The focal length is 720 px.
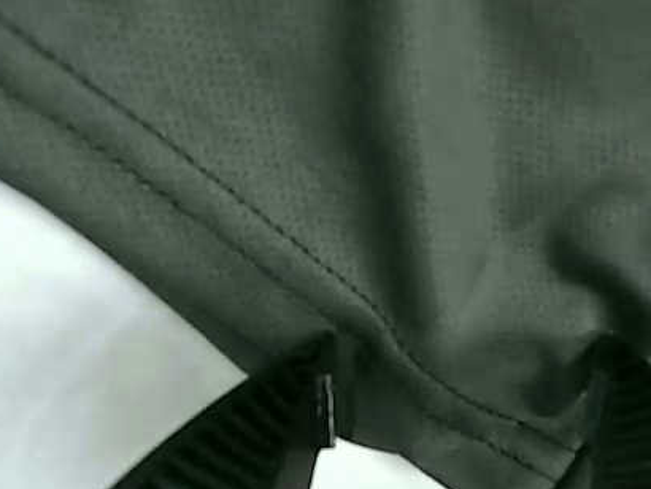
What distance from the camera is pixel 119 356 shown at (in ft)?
0.434

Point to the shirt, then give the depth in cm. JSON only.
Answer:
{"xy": [432, 111], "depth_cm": 10.9}

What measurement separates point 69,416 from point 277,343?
4.3 cm

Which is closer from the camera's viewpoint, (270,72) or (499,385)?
(270,72)

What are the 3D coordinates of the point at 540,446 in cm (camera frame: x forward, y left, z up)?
(13.5, -4.1, -3.9)

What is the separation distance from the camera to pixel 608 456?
0.308ft

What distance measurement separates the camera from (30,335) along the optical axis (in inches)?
5.10

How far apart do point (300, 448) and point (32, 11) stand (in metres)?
0.073

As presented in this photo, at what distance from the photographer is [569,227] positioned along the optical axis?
12.1cm

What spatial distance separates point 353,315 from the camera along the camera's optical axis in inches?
4.95

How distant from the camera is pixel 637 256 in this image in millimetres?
121

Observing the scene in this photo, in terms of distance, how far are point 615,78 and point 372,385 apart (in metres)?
0.069

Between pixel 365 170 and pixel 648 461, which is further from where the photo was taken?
pixel 365 170

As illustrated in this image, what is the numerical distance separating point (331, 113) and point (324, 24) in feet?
0.044

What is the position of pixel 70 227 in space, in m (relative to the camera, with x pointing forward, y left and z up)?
(0.121, 0.041, 0.003)

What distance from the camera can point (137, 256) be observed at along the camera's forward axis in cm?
12.1

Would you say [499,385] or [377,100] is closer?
[377,100]

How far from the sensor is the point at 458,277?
121 millimetres
